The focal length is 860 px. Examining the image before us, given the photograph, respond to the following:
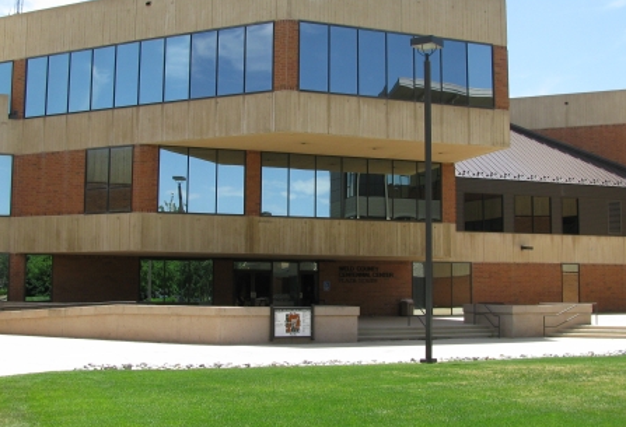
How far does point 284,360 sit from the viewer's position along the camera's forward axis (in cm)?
1988

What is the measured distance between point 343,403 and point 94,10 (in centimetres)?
2293

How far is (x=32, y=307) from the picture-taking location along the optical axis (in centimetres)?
3025

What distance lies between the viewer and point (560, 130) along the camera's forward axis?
168 feet

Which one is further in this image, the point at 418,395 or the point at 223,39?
the point at 223,39

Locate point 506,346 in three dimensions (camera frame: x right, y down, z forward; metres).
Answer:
(5.71, 3.93, 25.26)

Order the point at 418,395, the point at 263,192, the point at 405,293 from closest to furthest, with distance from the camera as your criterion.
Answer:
1. the point at 418,395
2. the point at 263,192
3. the point at 405,293

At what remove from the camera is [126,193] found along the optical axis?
2952 cm

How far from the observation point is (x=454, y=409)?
1143 centimetres

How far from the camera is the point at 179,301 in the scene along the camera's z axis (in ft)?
106

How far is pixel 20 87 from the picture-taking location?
32.2 meters

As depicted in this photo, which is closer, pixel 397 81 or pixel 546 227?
pixel 397 81

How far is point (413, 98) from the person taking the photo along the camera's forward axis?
28.7m

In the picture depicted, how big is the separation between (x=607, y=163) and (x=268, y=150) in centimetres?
2544

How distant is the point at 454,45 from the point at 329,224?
25.0 ft

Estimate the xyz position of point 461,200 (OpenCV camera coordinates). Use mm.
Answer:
(7167, -609, 41196)

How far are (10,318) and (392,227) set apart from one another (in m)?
13.4

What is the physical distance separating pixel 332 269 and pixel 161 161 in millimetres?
8860

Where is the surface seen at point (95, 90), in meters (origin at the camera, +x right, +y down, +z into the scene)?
(-7.73, -4.39, 30.54)

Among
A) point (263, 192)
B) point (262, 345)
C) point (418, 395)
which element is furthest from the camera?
point (263, 192)

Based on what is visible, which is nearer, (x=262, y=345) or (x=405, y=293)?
(x=262, y=345)

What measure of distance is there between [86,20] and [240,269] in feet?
35.2

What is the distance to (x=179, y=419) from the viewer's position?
10.8 m
